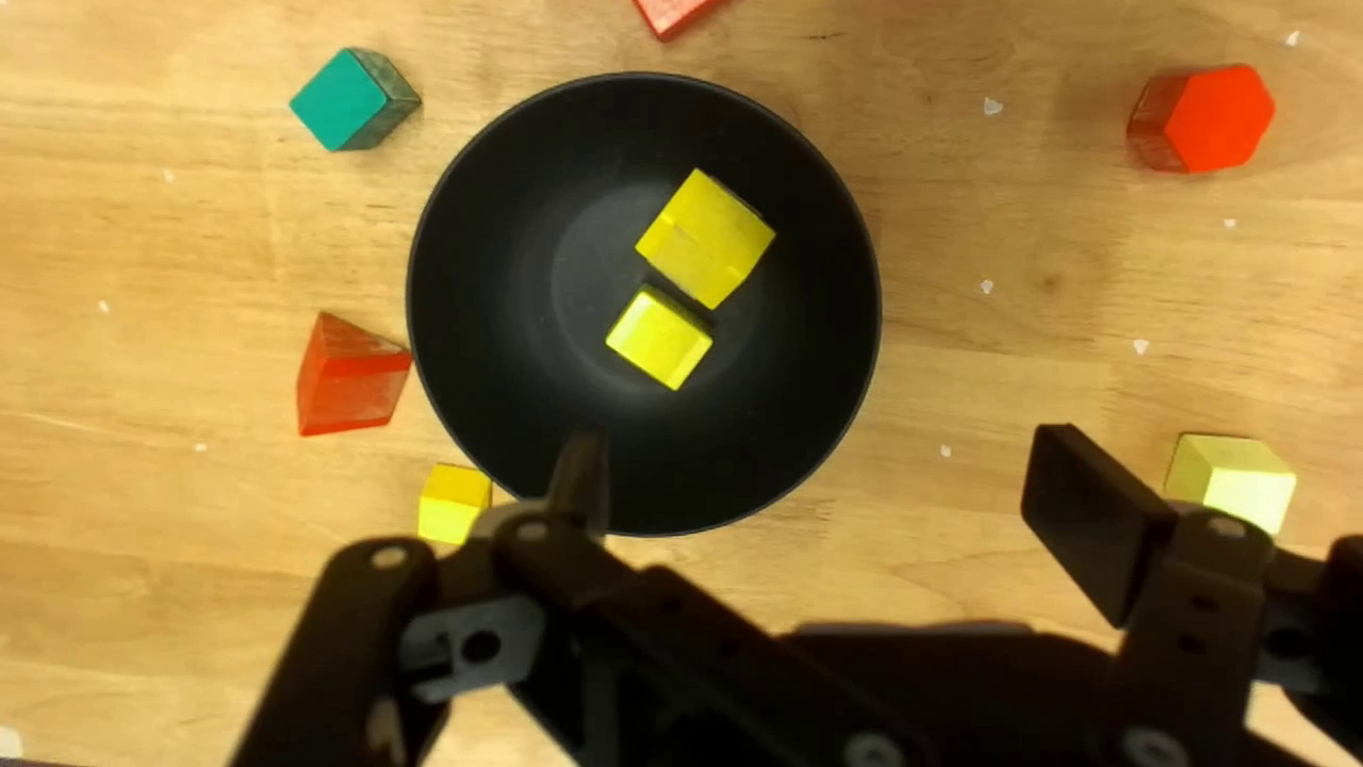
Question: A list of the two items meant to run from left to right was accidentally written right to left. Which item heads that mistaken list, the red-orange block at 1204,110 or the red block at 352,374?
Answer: The red-orange block

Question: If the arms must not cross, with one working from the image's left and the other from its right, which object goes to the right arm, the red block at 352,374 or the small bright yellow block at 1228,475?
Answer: The small bright yellow block

